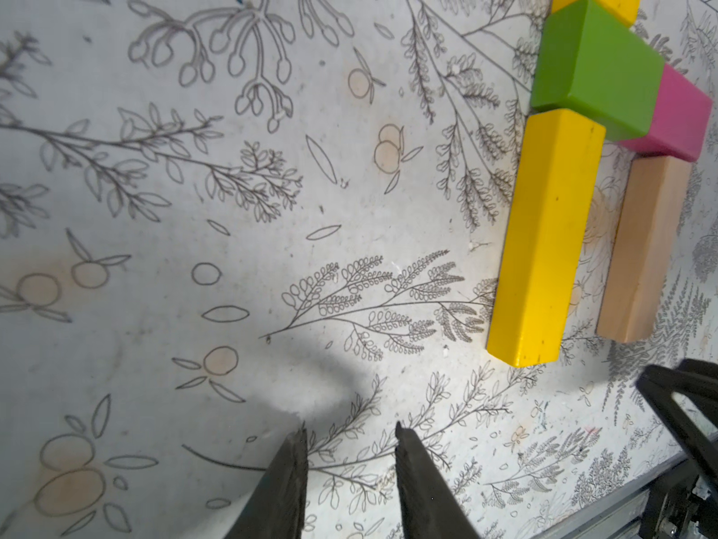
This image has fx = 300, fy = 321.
Is the spot at <275, 24> nearer the camera than the spot at <588, 266> is?
(a) Yes
(b) No
a
What depth would a depth sensor at the camera report for the spot at <461, 401>?
(a) 9.1 inches
(b) 5.2 inches
b
What distance separates the spot at <115, 154> from the camera?
(a) 2.4 inches
(b) 4.3 inches
a
Which object, the spot at <650, 179> or the spot at <294, 205>, has more distance to the camera?
(a) the spot at <650, 179>
(b) the spot at <294, 205>
a
Depth estimate for the spot at <298, 110>, please.
(a) 3.1 inches
(b) 6.4 inches
a
I'm wondering how far the spot at <298, 110> is from the spot at <650, 179>.
(a) 7.0 inches
(b) 12.2 inches
a
